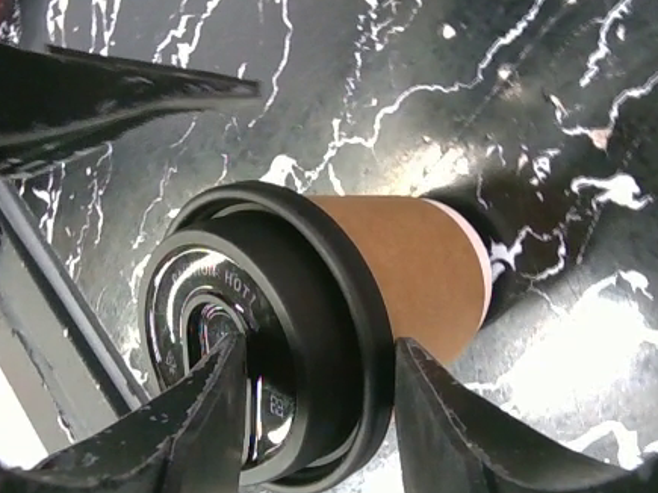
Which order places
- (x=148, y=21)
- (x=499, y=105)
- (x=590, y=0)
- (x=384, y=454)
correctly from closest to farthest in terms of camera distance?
(x=590, y=0)
(x=499, y=105)
(x=384, y=454)
(x=148, y=21)

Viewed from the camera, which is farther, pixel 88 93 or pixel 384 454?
pixel 384 454

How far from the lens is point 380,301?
14.1 centimetres

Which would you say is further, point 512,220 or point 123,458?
point 512,220

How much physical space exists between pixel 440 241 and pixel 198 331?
3.11 inches

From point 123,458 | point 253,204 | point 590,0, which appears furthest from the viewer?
point 590,0

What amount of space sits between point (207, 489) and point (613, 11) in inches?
7.13

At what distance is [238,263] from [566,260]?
0.122 meters

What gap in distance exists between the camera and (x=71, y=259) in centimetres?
41.4

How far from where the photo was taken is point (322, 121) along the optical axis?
0.260 metres

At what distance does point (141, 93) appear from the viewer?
0.470 feet

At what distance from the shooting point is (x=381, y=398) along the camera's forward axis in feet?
0.461

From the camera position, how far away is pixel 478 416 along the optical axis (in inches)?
3.62

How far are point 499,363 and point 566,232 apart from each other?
57 millimetres

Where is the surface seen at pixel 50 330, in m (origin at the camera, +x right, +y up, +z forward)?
(-0.211, -0.064, 0.444)

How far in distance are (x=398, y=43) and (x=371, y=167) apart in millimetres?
49

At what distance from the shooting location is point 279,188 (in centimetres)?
15.5

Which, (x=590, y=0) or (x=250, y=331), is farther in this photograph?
(x=590, y=0)

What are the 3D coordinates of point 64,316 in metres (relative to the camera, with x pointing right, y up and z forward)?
(-0.197, -0.052, 0.436)

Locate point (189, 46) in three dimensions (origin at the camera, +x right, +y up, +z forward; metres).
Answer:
(-0.071, 0.102, 0.305)

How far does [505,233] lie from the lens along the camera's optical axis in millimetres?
217

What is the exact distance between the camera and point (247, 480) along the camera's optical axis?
14.9cm

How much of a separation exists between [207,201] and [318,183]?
0.110 meters
